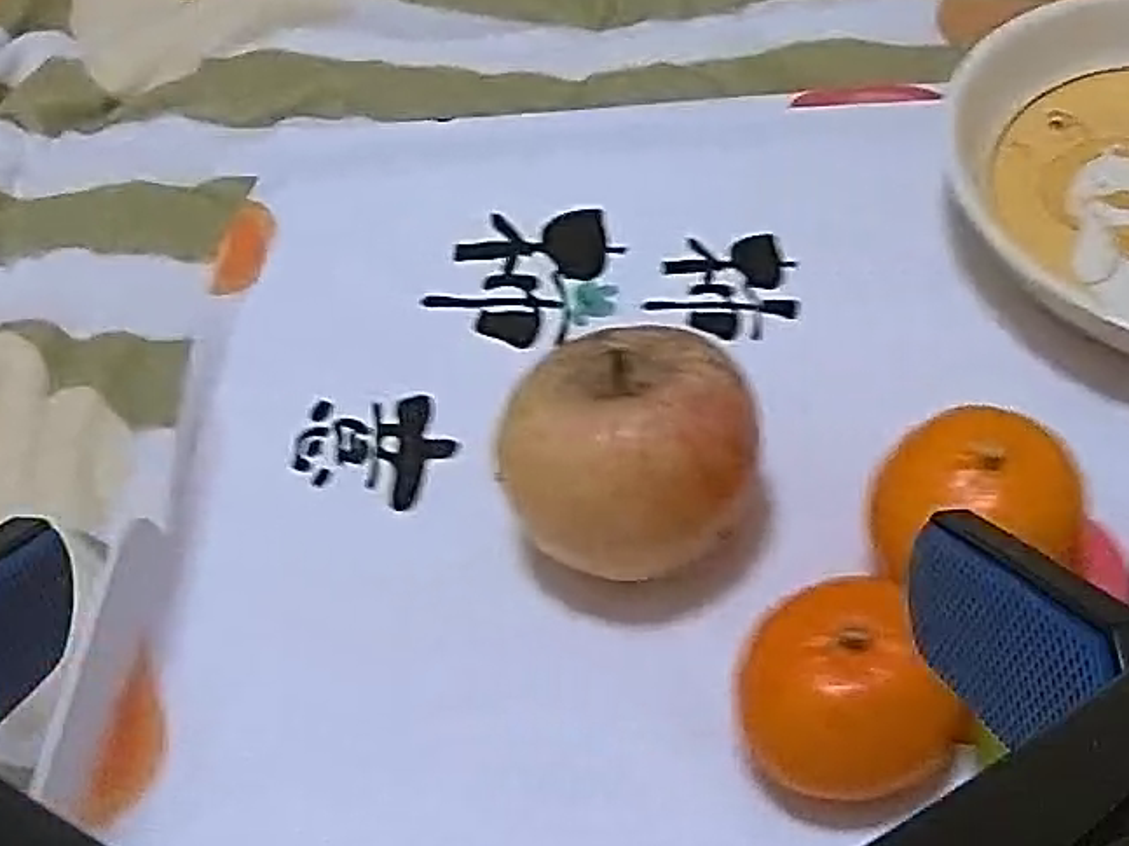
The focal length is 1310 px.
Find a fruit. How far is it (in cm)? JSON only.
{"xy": [629, 442], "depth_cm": 33.3}
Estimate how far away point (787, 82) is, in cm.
82.0
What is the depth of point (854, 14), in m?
0.848
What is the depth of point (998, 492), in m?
0.312
